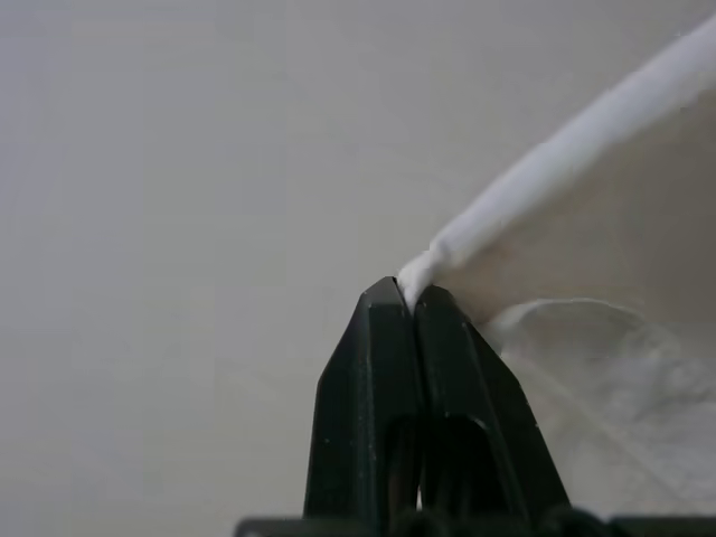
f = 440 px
Checking: how far is the point at (508, 316) from my camera right now?
A. 4 inches B. 8 inches
A
what is distance of the point at (459, 265) to the camera
Use inches. No need to be exact.
3 inches
Camera-to-point at (511, 386) range?
A. 3 inches B. 4 inches
A
From the camera, how far is the point at (452, 235)?
A. 2 inches B. 3 inches
B
